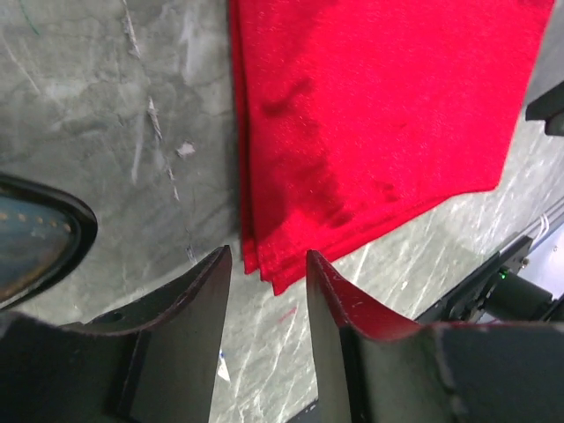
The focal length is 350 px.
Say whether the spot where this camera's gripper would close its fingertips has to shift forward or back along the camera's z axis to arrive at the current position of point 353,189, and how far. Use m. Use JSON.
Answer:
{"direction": "forward", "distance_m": 0.047}

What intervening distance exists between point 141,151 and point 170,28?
41 mm

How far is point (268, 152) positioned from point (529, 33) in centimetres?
20.8

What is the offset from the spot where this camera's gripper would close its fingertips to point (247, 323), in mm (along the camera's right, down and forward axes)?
(-13, 46, 49)

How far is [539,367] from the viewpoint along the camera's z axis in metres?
0.031

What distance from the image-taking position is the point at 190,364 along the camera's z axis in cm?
8.4

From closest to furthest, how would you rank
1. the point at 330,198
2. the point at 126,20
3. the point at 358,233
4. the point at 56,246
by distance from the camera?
the point at 56,246
the point at 126,20
the point at 330,198
the point at 358,233

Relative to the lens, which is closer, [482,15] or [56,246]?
[56,246]

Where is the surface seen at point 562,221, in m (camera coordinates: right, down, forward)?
(0.476, 0.013, 0.576)

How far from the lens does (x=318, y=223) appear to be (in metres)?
0.190

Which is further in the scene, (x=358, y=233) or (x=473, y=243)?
(x=473, y=243)

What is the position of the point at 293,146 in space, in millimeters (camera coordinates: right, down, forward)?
(6, -30, 156)

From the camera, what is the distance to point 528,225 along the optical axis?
1.557 ft

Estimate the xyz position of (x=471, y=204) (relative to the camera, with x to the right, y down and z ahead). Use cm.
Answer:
(17.9, -0.8, 32.1)

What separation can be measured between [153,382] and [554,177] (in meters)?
0.557

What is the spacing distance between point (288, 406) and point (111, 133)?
0.832 feet

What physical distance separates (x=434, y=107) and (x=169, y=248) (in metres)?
0.175

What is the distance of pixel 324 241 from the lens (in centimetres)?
20.0

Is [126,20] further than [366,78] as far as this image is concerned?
No

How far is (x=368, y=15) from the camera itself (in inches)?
5.93

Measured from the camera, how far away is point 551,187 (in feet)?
1.515

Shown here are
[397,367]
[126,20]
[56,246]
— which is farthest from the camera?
[126,20]

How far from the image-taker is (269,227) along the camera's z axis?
167 mm

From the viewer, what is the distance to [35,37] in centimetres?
9.2

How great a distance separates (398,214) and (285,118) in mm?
126

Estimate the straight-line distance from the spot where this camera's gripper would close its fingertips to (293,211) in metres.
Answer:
0.033

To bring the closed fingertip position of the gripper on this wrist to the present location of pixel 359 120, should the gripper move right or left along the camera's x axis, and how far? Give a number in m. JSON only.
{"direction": "right", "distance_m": 0.046}
